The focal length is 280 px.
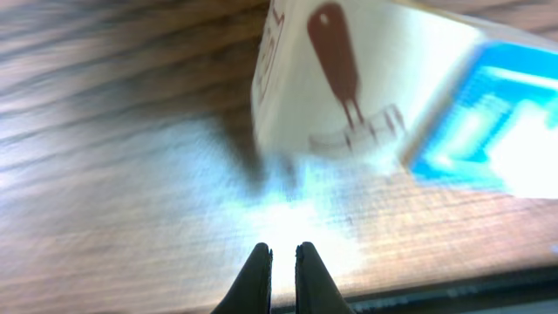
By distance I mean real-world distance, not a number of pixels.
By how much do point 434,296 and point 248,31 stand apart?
0.559 ft

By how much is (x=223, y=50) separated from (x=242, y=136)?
0.082 ft

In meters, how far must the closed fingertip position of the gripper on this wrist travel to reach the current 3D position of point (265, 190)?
0.023

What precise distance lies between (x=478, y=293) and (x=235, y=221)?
0.147 meters

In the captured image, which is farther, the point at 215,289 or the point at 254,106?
the point at 215,289

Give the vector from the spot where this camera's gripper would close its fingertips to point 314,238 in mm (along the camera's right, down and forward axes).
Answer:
(15, 0, 23)

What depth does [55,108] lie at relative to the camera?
0.072 m

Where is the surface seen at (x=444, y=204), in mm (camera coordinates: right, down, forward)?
(66, 19, 112)

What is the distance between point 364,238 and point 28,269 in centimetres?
13.9

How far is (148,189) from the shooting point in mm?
92

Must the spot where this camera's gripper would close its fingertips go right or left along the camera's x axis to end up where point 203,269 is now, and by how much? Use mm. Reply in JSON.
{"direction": "left", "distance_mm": 33}

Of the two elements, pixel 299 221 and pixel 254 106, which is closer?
pixel 254 106

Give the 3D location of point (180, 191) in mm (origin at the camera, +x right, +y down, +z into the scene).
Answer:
(-33, 11, 94)

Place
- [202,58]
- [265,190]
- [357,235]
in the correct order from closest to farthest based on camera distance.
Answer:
[202,58] → [265,190] → [357,235]

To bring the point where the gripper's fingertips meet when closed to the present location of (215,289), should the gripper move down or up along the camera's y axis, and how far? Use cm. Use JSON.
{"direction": "down", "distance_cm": 3.0}

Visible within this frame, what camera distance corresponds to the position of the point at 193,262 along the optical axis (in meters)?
0.121

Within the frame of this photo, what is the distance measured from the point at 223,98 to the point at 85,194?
58 millimetres

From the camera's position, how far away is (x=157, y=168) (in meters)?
0.087

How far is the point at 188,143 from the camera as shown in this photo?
82 mm

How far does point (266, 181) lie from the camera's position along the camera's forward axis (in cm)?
9.5

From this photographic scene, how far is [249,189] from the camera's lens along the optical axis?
0.097 m

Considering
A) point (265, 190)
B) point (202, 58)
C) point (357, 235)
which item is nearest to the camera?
point (202, 58)

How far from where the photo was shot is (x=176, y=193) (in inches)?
3.71

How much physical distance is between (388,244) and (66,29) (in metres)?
0.134

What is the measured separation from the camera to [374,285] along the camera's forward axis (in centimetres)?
15.1

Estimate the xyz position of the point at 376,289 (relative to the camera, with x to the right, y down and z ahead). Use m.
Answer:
(0.052, 0.071, 0.153)
